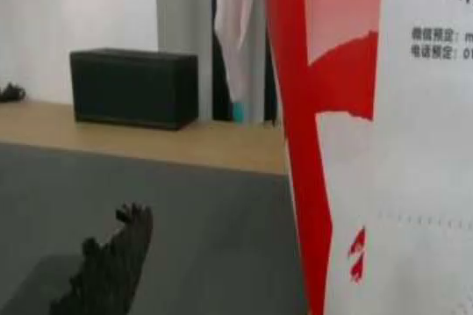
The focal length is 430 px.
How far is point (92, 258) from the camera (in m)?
0.093
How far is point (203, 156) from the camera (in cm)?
67.1
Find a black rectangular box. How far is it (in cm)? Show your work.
Pixel: (148, 89)
Edge pixels: (72, 83), (197, 93)
Size in pixels = sqrt((197 - 72)^2 + (93 - 83)^2) = 125 px
True size: about 22.5 cm
Distance from the camera = focal length * true size / size in pixels = 430 * 22.5 / 125 = 77.4 cm
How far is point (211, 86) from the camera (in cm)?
101.8
